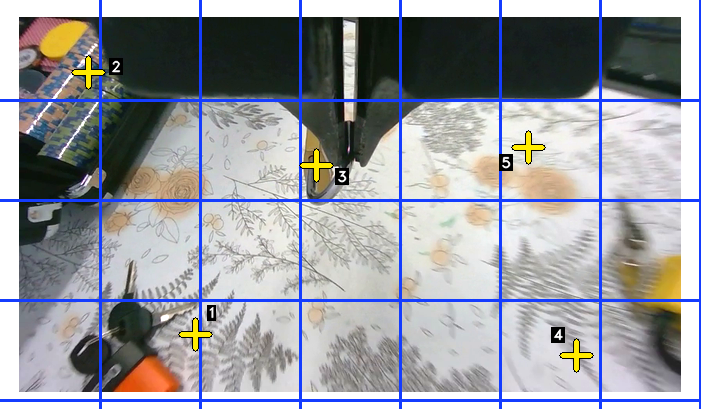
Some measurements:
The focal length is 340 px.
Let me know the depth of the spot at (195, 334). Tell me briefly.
It's roughly 230 mm from the lens.
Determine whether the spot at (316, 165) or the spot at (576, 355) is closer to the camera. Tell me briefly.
The spot at (316, 165) is in front.
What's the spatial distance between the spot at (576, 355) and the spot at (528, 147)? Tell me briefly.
They're about 150 mm apart.
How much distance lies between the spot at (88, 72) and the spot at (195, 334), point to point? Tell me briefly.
About 243 mm.
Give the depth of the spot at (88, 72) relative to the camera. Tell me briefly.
289 mm from the camera.
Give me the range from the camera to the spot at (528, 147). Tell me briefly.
266 mm.
